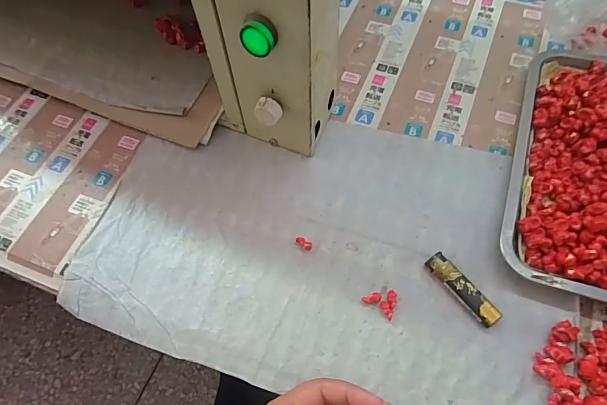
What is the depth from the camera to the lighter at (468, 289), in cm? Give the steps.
Edges: (430, 257), (496, 322)
Real span across the view: about 8.7 cm
Span in the image = sqrt((496 - 430)^2 + (322 - 257)^2) = 93 px
Focal length: about 380 px
Distance from the camera = focal length * real span / span in the image = 380 * 8.7 / 93 = 35.5 cm
